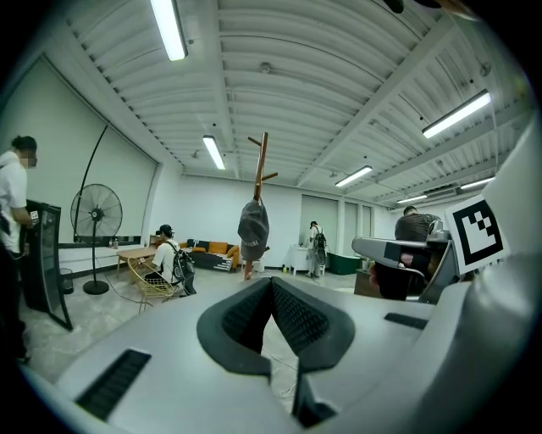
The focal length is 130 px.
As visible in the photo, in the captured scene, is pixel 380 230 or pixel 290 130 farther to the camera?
pixel 380 230

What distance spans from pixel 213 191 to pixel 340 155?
4643mm

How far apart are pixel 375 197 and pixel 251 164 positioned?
629.2 cm

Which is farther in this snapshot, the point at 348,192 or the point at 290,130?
the point at 348,192

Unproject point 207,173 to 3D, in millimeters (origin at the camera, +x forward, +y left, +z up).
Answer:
(4700, 2584, 1711)

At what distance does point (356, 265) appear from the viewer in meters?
4.653

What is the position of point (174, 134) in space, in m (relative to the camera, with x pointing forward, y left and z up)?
(2.595, 2.608, 2.189)

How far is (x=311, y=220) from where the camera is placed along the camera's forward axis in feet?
17.523

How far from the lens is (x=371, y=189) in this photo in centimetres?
470.6

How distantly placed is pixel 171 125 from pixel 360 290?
532.8 centimetres

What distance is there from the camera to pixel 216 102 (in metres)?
1.696

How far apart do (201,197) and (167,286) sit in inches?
155.43

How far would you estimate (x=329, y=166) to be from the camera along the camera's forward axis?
12.407 ft

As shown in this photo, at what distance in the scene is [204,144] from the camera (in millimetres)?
3193

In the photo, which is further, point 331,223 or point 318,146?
point 331,223

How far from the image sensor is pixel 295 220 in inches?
202.08

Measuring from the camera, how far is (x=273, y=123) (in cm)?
240.2
